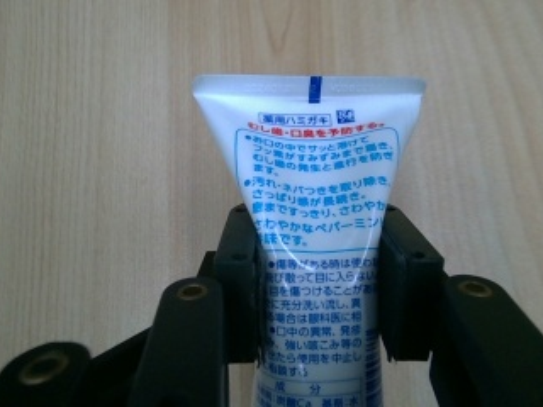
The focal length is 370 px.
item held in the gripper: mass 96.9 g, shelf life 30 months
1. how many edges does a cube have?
a cube has 12 edges.
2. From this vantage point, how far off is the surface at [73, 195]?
13.4 cm
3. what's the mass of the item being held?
96.9 g
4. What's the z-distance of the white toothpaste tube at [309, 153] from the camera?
8.3 cm
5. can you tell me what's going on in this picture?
a black gripper is holding a white toothpaste tube between its two jaws. the tube is covered in japanese text, mostly blue with a line of red near the top. behind it is a plain, light wood-grain surface.
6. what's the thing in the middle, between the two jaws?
it's a white tube of toothpaste with japanese writing on it.
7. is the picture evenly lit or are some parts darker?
it's a bit uneven, with the lower part of the tube looking darker than the top.
